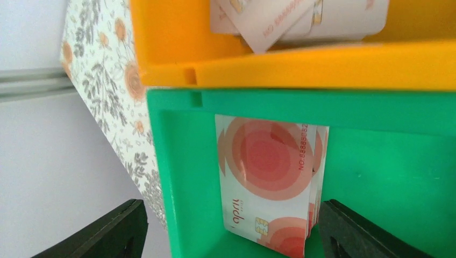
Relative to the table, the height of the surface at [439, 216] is 0.0 centimeters.
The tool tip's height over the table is 8.3 centimeters.
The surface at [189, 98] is 7.8 centimeters above the table.
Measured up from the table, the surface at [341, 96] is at 7.8 centimeters.
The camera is 14.8 centimeters above the table.
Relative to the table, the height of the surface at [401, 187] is 0.0 centimeters.
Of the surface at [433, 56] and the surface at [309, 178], the surface at [309, 178] is lower.
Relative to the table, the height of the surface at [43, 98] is 3.0 centimeters.
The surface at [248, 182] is 4.1 centimeters above the table.
